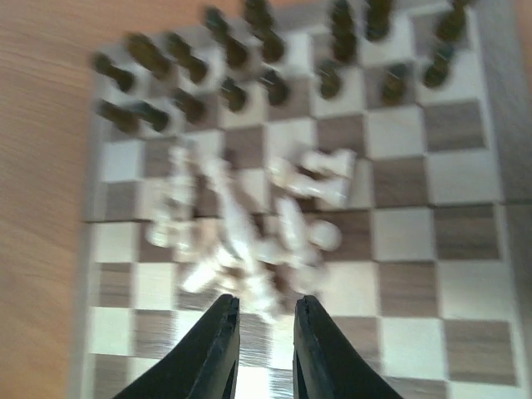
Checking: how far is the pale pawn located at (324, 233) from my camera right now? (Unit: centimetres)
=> Approximately 18 cm.
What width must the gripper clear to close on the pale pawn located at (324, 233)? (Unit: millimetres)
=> It's about 19 mm across.
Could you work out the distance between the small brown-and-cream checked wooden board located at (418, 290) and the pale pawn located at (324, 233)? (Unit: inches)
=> Straight line: 2 in.
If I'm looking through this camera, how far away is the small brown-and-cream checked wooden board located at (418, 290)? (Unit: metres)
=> Its depth is about 0.17 m.
